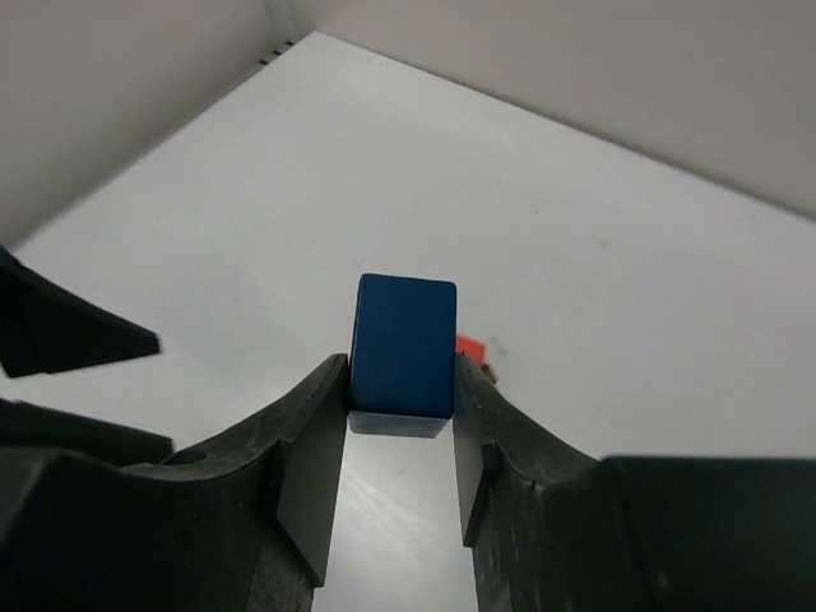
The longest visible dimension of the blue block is 4.7 cm.
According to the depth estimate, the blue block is 14.1 cm from the camera.
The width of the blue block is 2.8 cm.
